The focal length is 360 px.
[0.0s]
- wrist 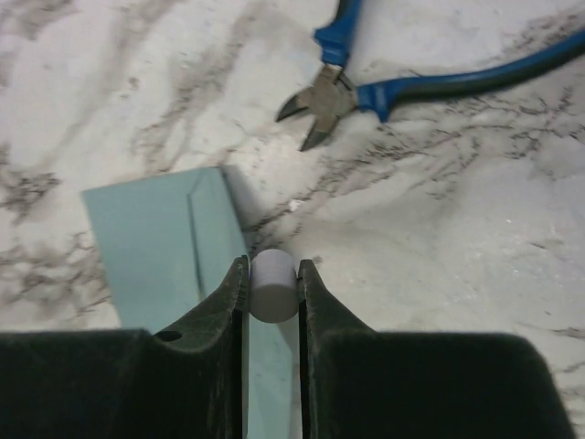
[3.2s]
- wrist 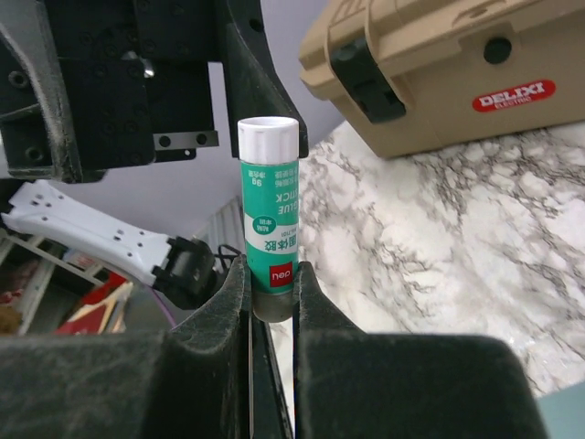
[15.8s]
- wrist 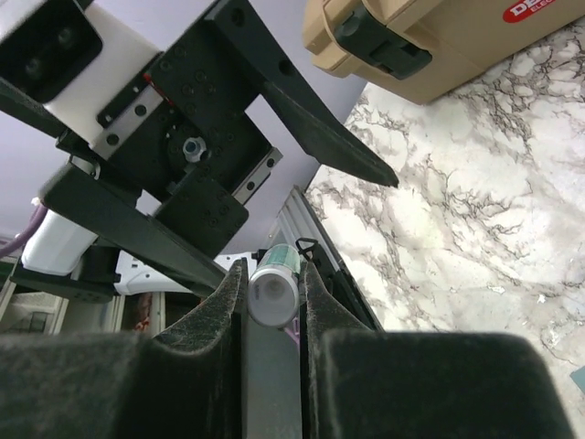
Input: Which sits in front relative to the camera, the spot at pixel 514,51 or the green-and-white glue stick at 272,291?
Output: the green-and-white glue stick at 272,291
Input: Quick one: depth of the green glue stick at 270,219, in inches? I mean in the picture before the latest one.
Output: about 4.6 inches
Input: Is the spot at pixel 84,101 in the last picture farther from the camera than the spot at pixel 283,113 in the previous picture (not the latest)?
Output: yep
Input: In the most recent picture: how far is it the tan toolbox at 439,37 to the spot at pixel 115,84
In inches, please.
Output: about 14.0 inches
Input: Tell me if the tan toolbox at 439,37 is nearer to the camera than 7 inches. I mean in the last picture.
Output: nope
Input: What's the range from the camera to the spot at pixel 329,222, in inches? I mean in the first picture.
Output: about 8.5 inches
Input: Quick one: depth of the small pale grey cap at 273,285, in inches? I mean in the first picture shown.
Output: about 4.8 inches
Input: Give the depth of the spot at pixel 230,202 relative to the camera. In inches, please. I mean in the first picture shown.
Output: about 9.1 inches
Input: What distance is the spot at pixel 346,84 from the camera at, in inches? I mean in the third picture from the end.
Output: about 7.2 inches
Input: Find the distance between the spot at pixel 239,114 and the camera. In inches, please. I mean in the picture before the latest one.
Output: about 6.7 inches
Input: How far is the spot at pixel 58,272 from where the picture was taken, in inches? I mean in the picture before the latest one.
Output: about 102.0 inches
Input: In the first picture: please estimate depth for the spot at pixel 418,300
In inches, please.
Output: about 8.3 inches
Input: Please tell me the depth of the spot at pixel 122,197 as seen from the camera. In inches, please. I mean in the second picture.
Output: about 29.9 inches
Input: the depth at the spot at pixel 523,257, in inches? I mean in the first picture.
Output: about 7.4 inches
